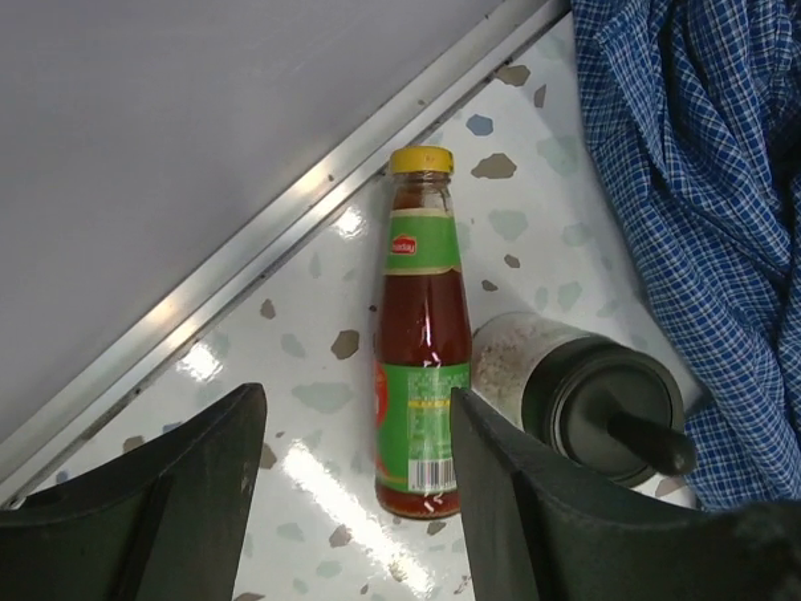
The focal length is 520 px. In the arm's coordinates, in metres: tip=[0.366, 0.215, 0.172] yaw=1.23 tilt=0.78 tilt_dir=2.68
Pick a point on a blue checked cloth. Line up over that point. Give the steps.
Blue checked cloth: at (690, 69)
Where the gripper would land: (336, 332)
Error right in the picture ≈ 0.173 m
Error up in the picture ≈ 0.135 m
Picture right, in the arm's axes = (cos(yaw), sin(yaw)) = (cos(1.23), sin(1.23)) = (0.334, 0.942)
Picture up, in the arm's axes = (-sin(yaw), cos(yaw)) = (-0.942, 0.334)
Move = error right · picture right + error up · picture up = 0.173 · (0.334, 0.942) + 0.135 · (-0.942, 0.334) = (-0.069, 0.208) m
Goal = tip + move = (0.366, 0.215) + (-0.069, 0.208) = (0.297, 0.423) m
Distance to move = √((-0.069)² + 0.208²) = 0.219 m
Lined up to begin with (within 0.02 m)? 0.219 ≥ 0.02, so no
